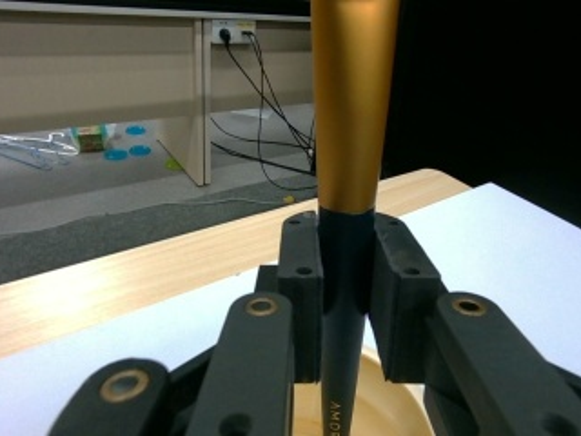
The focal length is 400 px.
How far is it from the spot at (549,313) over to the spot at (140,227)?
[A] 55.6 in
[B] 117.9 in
[A] 55.6 in
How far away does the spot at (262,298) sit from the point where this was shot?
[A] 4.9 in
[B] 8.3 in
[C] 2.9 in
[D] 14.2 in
[C] 2.9 in
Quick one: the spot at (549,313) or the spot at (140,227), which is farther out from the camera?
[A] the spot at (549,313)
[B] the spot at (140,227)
[B] the spot at (140,227)
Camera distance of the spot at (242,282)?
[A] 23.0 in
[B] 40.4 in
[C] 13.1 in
[C] 13.1 in
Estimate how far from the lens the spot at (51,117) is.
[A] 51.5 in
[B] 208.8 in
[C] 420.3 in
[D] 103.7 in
[A] 51.5 in
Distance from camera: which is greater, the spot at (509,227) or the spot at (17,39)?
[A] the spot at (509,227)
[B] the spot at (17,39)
[B] the spot at (17,39)
